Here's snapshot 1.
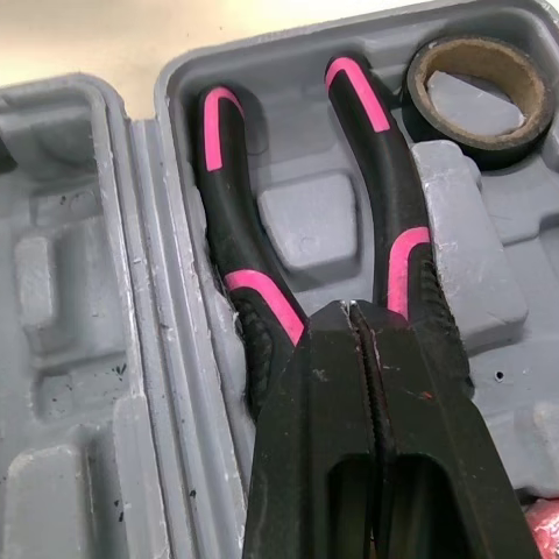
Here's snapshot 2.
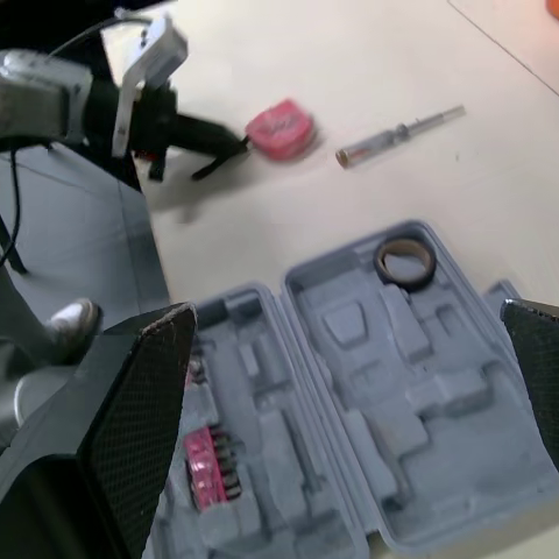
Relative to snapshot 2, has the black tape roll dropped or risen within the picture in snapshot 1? Risen
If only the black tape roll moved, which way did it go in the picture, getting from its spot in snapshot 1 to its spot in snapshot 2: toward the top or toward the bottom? Toward the bottom
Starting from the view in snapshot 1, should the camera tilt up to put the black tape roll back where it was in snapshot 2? Yes
